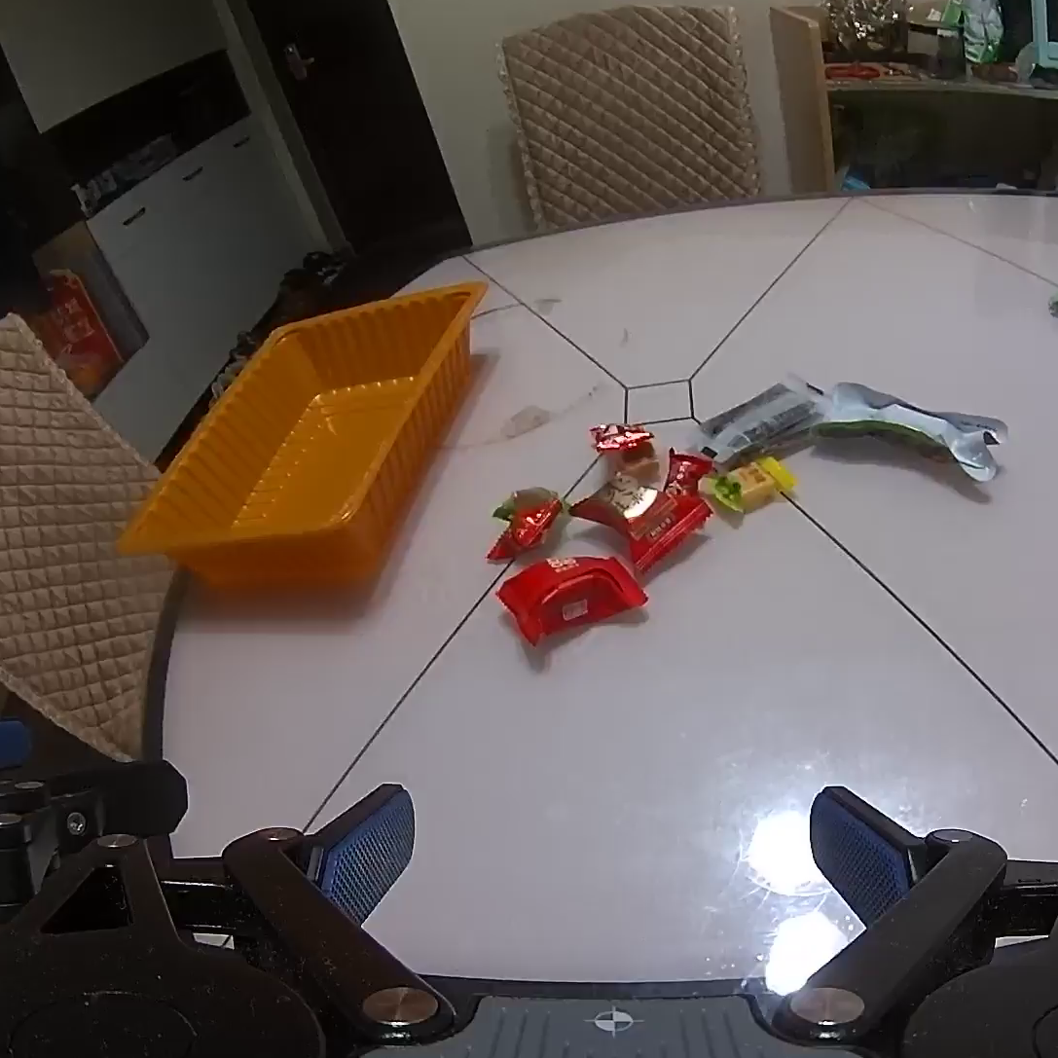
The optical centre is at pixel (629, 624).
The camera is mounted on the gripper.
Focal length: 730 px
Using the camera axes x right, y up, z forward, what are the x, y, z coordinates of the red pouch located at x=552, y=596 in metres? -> (-0.030, 0.013, 0.351)
